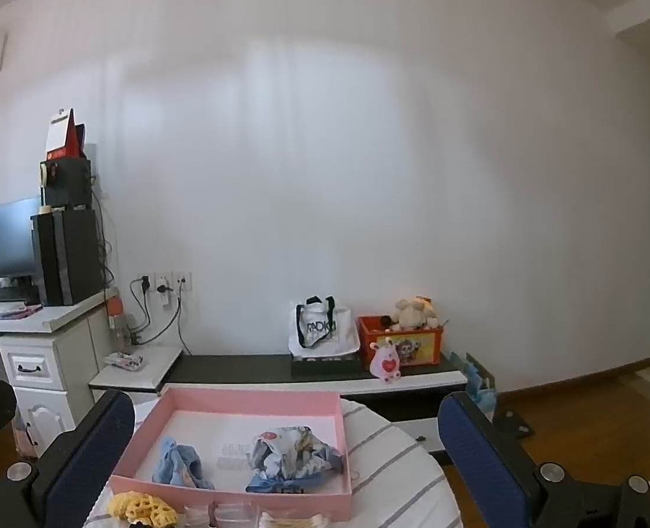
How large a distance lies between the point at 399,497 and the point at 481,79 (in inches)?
71.96

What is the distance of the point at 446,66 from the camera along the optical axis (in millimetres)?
1515

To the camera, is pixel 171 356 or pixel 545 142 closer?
pixel 171 356

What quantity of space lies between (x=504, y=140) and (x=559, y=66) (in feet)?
2.40

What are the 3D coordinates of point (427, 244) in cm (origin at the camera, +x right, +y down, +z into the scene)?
(46.8, -9.3, 161.6)

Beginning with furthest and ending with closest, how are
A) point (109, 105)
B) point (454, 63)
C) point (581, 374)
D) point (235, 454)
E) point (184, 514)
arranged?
point (581, 374)
point (454, 63)
point (109, 105)
point (235, 454)
point (184, 514)

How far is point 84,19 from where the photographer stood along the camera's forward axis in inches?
50.47

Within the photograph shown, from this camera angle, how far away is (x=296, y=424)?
0.54m

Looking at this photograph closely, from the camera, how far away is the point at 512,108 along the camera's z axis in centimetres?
157.3

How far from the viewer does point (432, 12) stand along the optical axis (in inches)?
57.80

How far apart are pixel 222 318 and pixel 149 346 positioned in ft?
1.28

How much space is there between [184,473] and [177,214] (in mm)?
1325

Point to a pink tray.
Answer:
(229,491)

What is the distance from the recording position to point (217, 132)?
4.777 ft

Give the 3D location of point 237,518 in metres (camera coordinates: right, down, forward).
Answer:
(-0.084, 0.262, 0.300)

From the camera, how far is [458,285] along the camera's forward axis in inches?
65.34

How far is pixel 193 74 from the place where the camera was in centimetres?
140.7
